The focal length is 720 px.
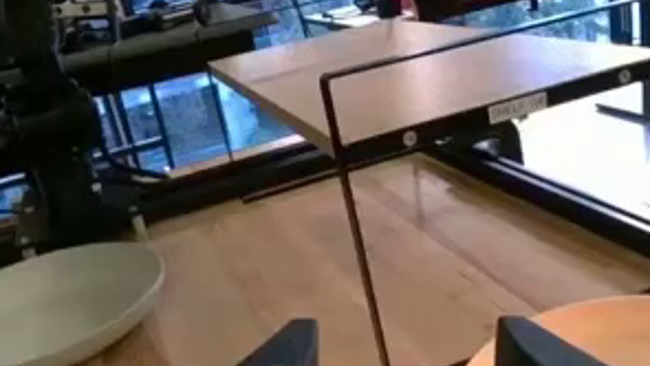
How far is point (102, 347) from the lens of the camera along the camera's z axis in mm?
490

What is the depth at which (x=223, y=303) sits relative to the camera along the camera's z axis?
54.2 cm

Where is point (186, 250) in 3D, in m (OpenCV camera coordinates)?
(-0.127, 0.063, 0.661)

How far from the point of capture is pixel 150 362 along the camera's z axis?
47.7cm

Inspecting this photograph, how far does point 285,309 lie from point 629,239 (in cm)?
24.8

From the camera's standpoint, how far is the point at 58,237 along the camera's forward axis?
70.6cm

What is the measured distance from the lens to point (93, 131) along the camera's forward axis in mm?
710

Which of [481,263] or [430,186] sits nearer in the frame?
[481,263]

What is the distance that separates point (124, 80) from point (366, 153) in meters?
0.847

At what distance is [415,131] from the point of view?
354mm

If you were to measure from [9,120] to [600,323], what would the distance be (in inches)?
21.08

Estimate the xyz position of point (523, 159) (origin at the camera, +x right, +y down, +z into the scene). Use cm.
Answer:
(19.1, -2.1, 68.5)

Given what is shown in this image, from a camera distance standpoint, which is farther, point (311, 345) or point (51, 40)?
point (51, 40)

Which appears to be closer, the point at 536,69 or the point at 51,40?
the point at 536,69

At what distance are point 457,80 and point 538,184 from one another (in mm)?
212

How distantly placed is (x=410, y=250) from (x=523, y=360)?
482mm

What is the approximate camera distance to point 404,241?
23.02 inches

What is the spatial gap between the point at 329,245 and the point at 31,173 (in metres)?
0.312

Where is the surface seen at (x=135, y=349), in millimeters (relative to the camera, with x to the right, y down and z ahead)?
(-133, 117, 501)

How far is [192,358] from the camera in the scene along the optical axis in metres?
0.473

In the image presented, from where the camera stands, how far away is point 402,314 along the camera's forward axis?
0.477 metres

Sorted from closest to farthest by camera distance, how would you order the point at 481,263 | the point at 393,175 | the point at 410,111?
the point at 410,111
the point at 481,263
the point at 393,175

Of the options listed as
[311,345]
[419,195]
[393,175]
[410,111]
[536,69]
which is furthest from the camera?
[393,175]
